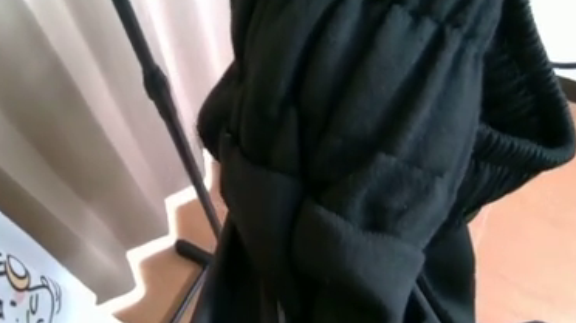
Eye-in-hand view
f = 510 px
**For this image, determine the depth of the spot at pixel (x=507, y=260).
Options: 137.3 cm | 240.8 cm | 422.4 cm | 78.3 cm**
137.3 cm

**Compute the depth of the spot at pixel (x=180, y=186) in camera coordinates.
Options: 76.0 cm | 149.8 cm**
149.8 cm

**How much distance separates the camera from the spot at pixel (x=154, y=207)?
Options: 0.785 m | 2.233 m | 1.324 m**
1.324 m

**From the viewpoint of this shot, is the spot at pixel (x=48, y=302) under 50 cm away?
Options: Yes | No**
No

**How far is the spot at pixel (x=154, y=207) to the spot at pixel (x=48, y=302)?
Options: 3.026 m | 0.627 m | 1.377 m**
0.627 m

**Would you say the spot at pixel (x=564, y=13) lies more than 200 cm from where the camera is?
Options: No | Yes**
No

